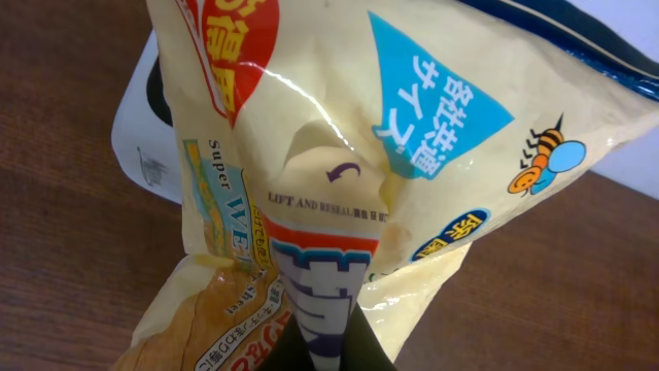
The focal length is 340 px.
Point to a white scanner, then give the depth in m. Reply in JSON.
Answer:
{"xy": [139, 139], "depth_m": 0.151}

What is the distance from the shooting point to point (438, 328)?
22.9 centimetres

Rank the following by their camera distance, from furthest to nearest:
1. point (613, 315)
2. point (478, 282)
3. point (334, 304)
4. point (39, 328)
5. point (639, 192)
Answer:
point (639, 192) > point (613, 315) > point (478, 282) > point (39, 328) > point (334, 304)

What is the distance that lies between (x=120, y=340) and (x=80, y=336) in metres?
0.02

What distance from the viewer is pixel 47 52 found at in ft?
0.67

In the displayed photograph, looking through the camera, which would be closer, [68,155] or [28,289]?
[28,289]

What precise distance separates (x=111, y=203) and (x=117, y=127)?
0.212 feet

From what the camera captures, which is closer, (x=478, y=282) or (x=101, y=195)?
(x=101, y=195)

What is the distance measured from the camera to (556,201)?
28.8 centimetres

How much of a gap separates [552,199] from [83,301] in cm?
34.8

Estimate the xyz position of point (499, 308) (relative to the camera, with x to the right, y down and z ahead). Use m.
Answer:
(0.129, 0.093, 0.247)

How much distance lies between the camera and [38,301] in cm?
17.2

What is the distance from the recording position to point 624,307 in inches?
11.05

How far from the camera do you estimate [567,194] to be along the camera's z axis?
29.4cm

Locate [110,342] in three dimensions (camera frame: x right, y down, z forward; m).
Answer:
(-0.115, 0.084, 0.176)

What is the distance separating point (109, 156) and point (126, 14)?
10.0 cm

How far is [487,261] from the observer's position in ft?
0.83

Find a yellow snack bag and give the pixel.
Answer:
(413, 134)

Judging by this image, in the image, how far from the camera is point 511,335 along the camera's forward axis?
24.4 centimetres
